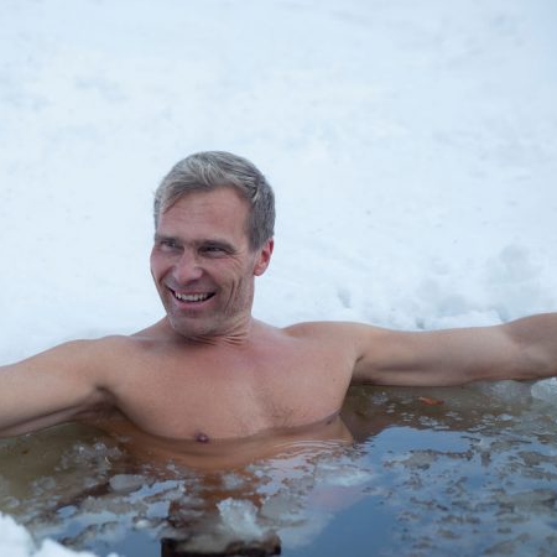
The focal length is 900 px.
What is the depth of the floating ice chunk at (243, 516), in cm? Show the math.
Edges: (219, 527), (268, 527)
Actual size ≈ 16.3 cm
Size in pixels = 268 - 219 = 49 px
Depth = focal length * actual size / size in pixels = 900 * 16.3 / 49 = 299.4 cm
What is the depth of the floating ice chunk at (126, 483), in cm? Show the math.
Edges: (108, 483), (144, 481)
Actual size ≈ 12.7 cm
Size in pixels = sqrt((144 - 108)^2 + (483 - 481)^2) = 36 px
Depth = focal length * actual size / size in pixels = 900 * 12.7 / 36 = 317.5 cm
